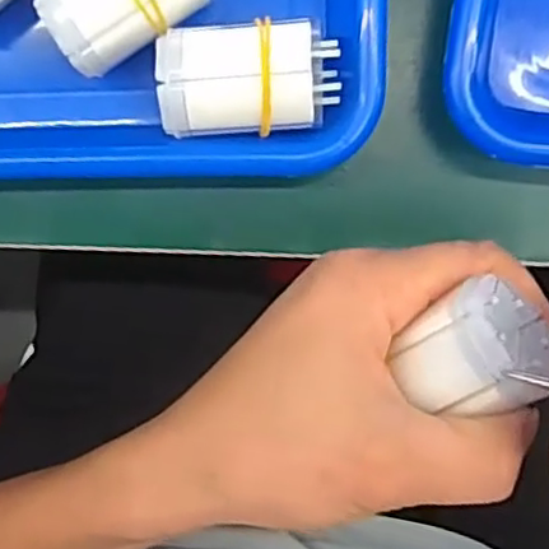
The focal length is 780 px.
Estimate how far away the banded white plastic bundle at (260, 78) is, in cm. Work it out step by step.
Opposite edges: (156, 85), (337, 73)
Real span ≈ 6.7 cm
Apparent span = sqrt((337 - 156)^2 + (85 - 73)^2) = 181 px
Distance from the camera = focal length * real span / apparent span = 780 * 6.7 / 181 = 28.9 cm
